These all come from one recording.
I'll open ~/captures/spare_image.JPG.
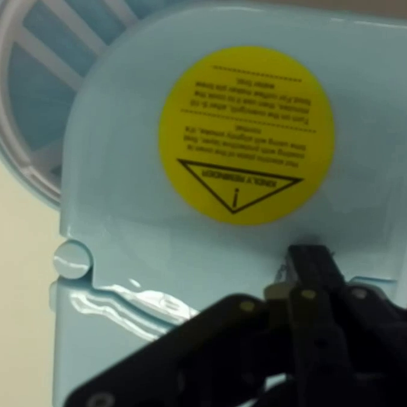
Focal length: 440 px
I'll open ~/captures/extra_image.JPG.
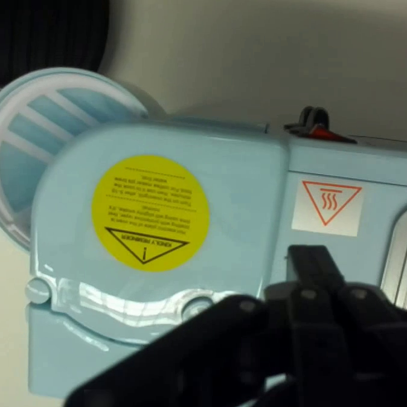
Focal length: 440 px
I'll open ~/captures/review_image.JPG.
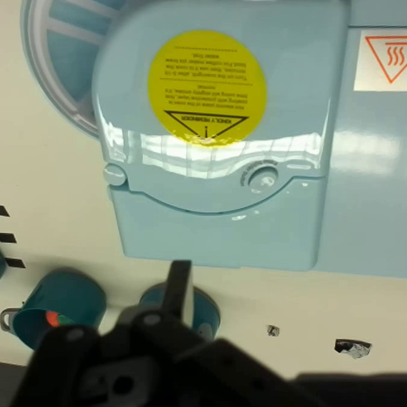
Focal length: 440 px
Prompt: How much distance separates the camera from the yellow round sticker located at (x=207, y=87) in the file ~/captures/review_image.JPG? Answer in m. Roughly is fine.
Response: The distance between the lens and the yellow round sticker located at (x=207, y=87) in the file ~/captures/review_image.JPG is 0.24 metres.

